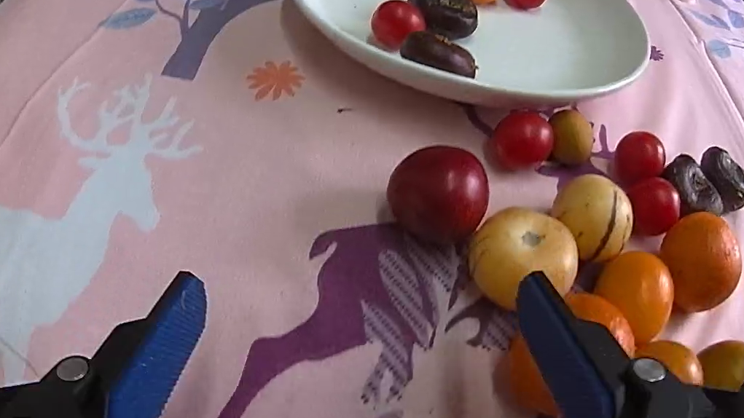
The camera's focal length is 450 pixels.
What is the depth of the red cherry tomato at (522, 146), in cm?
21.7
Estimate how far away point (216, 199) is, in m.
0.197
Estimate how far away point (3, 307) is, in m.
0.144
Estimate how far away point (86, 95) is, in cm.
23.2
